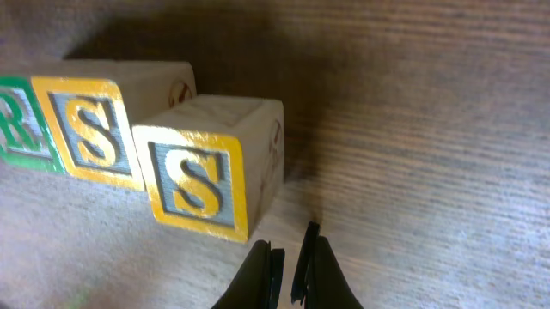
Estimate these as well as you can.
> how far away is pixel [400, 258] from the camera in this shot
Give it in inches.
3.8 in.
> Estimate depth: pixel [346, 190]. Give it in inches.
3.7 in.
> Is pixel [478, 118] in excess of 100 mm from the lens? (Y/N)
N.
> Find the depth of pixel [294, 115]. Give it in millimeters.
88 mm.
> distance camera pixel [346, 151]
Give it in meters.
0.088 m.
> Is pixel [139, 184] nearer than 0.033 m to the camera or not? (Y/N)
N.
